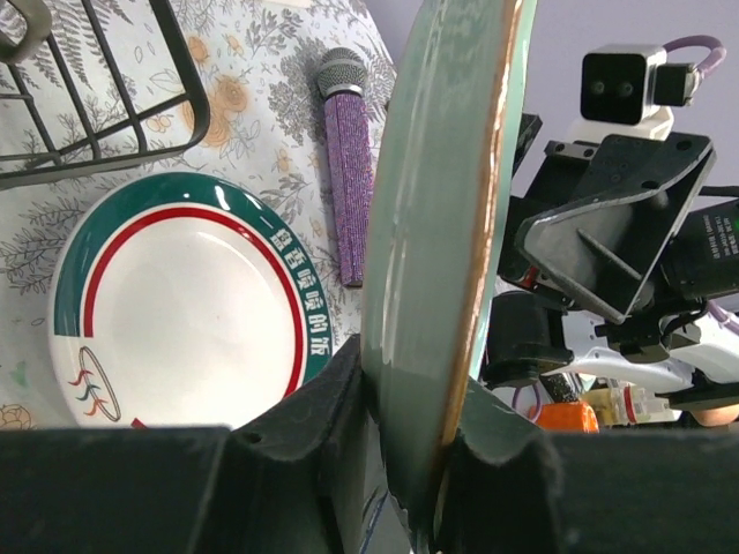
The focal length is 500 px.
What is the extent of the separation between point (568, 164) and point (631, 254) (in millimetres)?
85

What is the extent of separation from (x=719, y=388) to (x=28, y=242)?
0.62m

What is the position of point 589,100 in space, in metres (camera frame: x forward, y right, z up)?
(0.301, 0.138, 0.110)

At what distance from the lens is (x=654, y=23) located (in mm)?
564

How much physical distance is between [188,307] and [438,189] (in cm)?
28.7

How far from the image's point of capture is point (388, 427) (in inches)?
3.41

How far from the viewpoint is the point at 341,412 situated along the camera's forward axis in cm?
8.5

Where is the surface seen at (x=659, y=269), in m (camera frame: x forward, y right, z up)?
(0.320, 0.196, 0.005)

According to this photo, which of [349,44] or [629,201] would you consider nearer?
[629,201]

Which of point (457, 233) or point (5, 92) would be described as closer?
point (457, 233)

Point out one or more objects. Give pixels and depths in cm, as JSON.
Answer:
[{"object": "purple cylinder", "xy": [349, 173], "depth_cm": 46.2}, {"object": "cream plate", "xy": [177, 311], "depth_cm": 31.8}]

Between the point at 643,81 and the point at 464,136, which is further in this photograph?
the point at 643,81

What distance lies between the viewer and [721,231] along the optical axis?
0.28m

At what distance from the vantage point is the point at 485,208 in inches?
2.57

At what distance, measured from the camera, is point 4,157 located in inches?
10.25

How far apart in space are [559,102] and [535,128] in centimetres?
40.5

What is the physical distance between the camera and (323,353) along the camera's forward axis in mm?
388

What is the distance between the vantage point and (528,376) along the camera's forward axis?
449 mm
